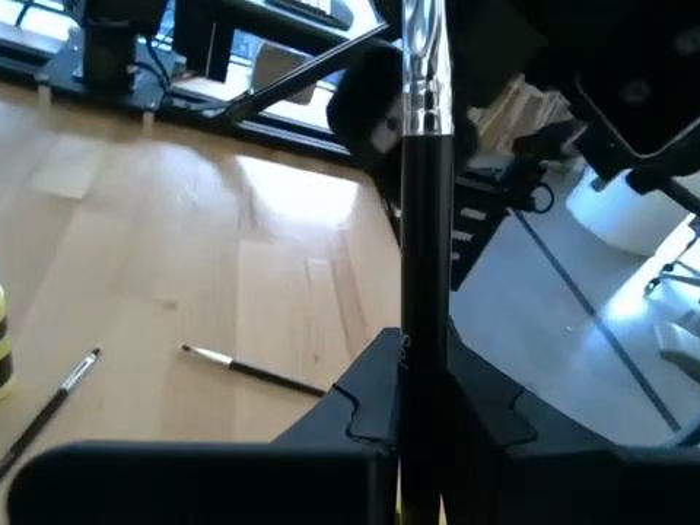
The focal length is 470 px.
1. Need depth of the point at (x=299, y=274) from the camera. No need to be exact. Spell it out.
Eighteen inches
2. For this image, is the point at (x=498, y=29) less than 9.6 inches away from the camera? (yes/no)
Yes
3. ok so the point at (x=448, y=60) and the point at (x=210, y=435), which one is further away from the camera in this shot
The point at (x=210, y=435)
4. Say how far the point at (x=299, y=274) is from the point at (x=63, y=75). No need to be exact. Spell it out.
Fourteen inches
